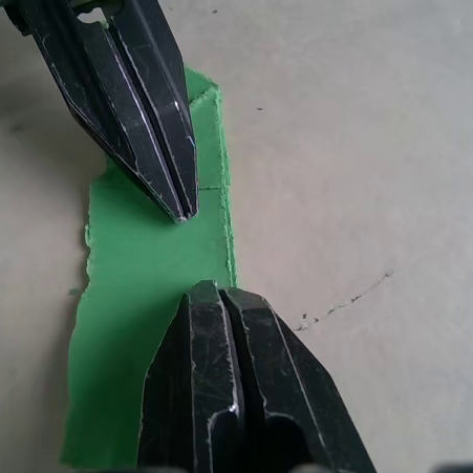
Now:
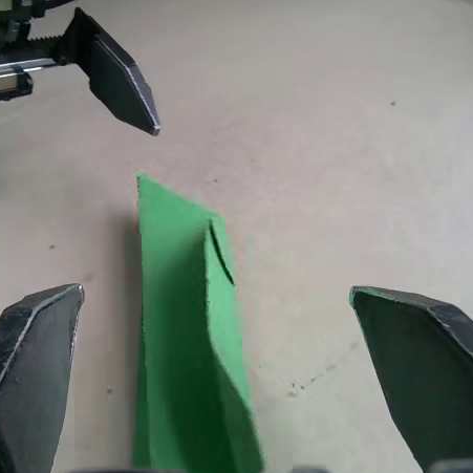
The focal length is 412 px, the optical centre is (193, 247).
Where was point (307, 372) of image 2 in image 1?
[324, 301]
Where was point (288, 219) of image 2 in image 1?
[313, 86]
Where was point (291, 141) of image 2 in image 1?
out of view
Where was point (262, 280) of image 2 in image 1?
[272, 167]
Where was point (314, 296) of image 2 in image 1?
[339, 198]
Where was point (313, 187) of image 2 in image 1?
[349, 45]
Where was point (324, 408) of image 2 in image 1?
[342, 349]
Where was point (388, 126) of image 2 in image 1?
out of view
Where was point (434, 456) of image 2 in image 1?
on the gripper
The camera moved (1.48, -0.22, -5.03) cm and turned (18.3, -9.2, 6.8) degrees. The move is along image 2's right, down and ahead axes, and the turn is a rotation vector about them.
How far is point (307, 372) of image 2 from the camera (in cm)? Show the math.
Match in image 1: (324, 301)
Lens distortion: small
Corrected for the turn = (324, 301) rotated by (-18.3, 9.2, -6.8) degrees = (435, 432)
Parallax in x = 435 − 307 = 128 px
Pixels from centre = 435 − 193 = 242 px
Depth = (focal length × move right − pixels from centre × move ahead) / parallax = (412 × 1.48 − 242 × (-5.03)) / 128 = (609.76 − (-1217.26)) / 128 = 1827.02 / 128 = 14.3 cm
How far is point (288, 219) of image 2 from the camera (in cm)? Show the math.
Match in image 1: (313, 86)
Lens distortion: small
Corrected for the turn = (313, 86) rotated by (-18.3, 9.2, -6.8) degrees = (365, 204)
Parallax in x = 365 − 288 = 77 px
Pixels from centre = 365 − 193 = 172 px
Depth = (focal length × move right − pixels from centre × move ahead) / parallax = (412 × 1.48 − 172 × (-5.03)) / 77 = (609.76 − (-865.16)) / 77 = 1474.92 / 77 = 19.2 cm
